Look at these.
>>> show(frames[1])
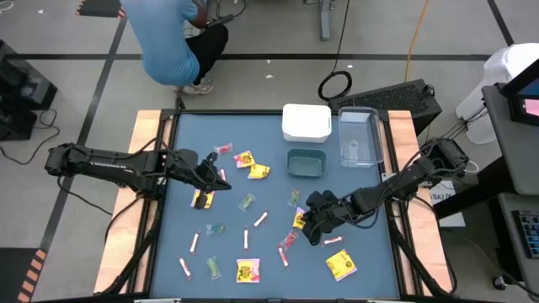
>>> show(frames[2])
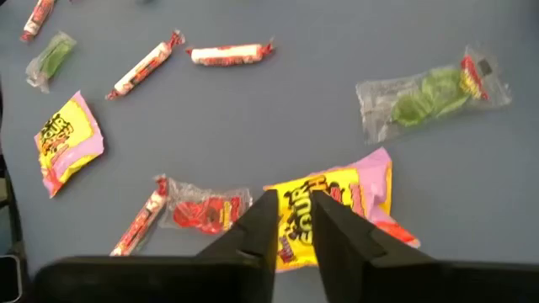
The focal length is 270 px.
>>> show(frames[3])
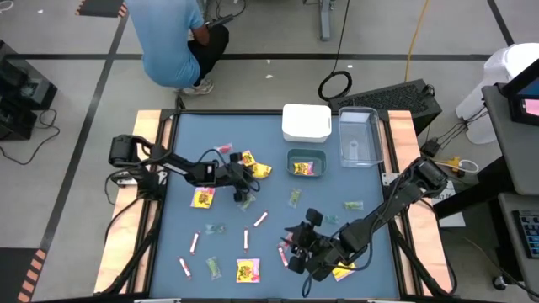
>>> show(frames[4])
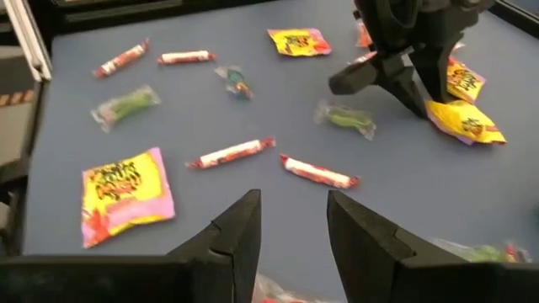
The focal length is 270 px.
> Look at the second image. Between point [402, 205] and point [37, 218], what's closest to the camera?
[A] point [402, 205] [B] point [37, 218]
A
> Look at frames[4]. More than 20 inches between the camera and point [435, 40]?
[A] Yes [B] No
B
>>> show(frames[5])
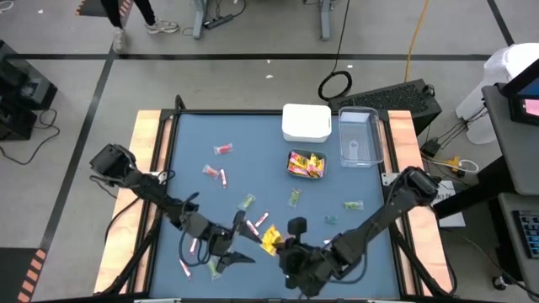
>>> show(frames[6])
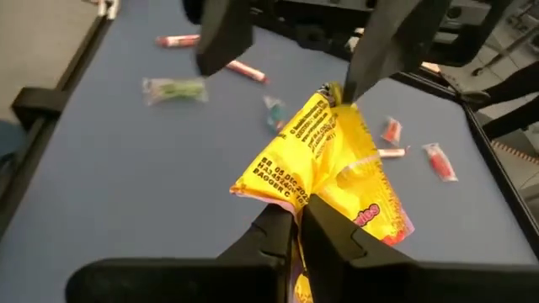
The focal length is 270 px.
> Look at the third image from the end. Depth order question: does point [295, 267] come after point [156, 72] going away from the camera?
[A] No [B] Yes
A
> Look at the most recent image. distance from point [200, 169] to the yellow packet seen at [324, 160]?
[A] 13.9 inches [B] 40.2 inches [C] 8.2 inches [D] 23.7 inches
C
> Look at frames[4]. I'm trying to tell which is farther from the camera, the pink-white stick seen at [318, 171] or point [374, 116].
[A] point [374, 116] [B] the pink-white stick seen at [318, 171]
A
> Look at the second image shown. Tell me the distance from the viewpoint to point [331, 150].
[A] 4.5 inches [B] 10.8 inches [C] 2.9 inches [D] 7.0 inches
D
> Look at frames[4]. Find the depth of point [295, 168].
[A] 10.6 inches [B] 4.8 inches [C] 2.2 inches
A
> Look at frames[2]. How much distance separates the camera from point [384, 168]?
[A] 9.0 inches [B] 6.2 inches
B
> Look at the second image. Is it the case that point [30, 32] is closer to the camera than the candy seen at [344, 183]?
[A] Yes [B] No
B
